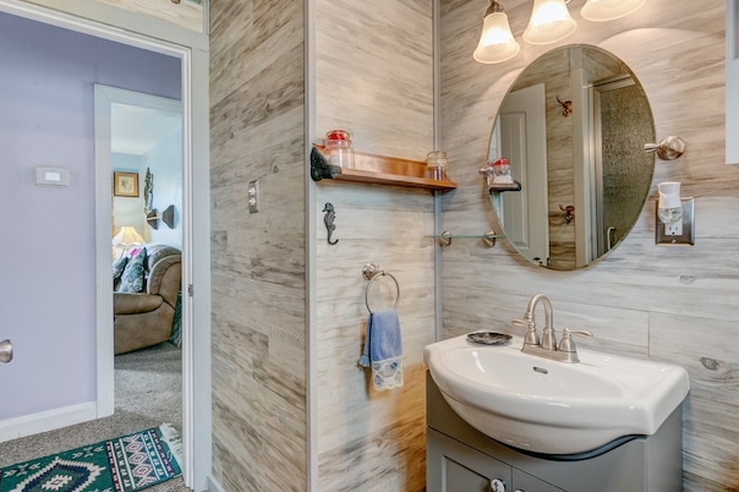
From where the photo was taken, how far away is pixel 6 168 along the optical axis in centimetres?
230

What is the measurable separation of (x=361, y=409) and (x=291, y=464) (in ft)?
0.98

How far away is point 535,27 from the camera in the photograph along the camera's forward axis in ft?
4.01

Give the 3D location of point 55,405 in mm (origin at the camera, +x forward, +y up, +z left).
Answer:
(2474, -1002, 1972)

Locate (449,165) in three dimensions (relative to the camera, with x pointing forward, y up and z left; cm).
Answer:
(163, 33, -33)

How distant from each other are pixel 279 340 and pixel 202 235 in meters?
0.79

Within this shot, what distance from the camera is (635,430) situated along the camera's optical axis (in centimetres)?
83

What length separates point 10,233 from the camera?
2319mm

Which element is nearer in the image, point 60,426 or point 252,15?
point 252,15

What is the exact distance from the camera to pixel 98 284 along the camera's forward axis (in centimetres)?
256

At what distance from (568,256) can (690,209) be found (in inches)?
13.5

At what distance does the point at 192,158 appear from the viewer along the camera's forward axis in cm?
189

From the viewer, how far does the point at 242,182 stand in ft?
5.44

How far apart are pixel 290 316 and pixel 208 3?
1602 millimetres

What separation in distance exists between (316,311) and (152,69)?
242 cm

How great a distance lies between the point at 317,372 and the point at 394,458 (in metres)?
0.53

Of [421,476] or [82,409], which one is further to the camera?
[82,409]

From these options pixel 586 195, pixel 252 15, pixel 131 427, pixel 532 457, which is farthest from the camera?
pixel 131 427

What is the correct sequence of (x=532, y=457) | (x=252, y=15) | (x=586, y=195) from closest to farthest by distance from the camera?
1. (x=532, y=457)
2. (x=586, y=195)
3. (x=252, y=15)

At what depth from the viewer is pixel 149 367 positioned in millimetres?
3453

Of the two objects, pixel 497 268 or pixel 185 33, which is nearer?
pixel 497 268

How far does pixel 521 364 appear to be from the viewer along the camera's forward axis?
1204 millimetres

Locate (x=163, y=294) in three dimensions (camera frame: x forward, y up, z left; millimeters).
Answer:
(3981, -489, 2090)
